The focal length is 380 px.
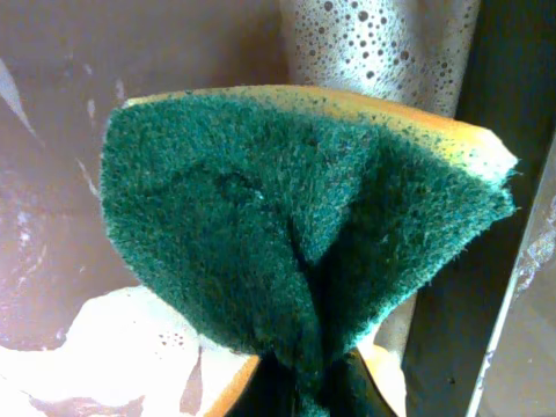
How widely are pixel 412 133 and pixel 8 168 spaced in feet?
0.341

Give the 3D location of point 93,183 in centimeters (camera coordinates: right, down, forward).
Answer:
(-5.1, -0.7, 11.0)

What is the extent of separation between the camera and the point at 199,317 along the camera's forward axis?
8.4cm

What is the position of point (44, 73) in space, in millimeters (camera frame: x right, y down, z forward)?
(-58, -34, 100)

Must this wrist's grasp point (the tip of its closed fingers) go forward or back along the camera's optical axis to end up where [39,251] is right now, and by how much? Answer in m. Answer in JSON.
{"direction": "forward", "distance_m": 0.021}

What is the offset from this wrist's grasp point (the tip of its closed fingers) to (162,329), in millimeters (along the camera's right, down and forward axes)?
(-46, 6, 33)

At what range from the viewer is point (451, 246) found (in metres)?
0.066

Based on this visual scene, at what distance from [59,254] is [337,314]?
0.087 m

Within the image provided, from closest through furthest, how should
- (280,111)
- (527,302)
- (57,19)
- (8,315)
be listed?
(280,111), (57,19), (8,315), (527,302)

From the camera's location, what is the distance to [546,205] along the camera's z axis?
0.129 metres

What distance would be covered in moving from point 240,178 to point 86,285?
7.3 cm

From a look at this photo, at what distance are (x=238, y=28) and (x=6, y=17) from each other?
54 millimetres

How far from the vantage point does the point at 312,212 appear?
0.073m

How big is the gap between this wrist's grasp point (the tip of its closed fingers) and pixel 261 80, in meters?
0.071

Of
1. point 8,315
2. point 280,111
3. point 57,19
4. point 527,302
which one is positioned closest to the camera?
point 280,111

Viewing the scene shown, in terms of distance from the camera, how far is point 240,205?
0.076 m

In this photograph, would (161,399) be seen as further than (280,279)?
Yes

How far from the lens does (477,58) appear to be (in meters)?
0.102

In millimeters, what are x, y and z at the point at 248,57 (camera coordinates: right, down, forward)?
(-8, -40, 102)

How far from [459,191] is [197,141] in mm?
50

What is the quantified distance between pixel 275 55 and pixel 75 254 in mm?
82

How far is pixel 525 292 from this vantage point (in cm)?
14.1

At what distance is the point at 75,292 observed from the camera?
0.396 ft

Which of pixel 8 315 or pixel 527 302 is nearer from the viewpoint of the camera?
pixel 8 315

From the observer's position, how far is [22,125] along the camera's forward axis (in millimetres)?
103

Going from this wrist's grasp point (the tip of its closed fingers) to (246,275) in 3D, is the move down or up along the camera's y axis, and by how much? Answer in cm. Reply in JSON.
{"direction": "up", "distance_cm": 2.0}
